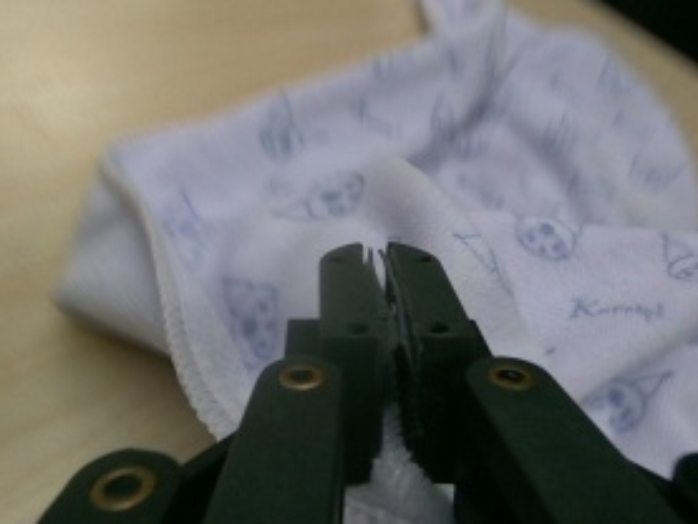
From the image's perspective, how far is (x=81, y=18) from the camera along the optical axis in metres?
0.262

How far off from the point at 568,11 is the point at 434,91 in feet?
1.233

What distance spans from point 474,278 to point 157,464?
0.365 ft

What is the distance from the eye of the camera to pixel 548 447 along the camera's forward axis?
60 millimetres

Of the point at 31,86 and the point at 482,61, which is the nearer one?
the point at 31,86

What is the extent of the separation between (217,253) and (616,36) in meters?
0.536

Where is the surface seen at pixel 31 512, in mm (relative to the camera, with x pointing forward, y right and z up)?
(129, -77, -61)

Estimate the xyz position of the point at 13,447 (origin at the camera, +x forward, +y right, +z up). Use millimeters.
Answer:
(136, -86, -48)

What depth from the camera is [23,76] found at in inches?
8.70

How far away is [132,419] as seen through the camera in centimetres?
15.2

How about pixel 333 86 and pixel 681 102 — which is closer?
pixel 333 86

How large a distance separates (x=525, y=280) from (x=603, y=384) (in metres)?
0.040

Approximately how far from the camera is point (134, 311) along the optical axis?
140 mm

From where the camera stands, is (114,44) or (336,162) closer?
(336,162)

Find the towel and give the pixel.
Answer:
[492, 114]

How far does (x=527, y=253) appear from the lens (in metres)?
0.194

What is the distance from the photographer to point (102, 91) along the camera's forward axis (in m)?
0.233

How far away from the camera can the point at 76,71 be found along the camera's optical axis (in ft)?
0.771
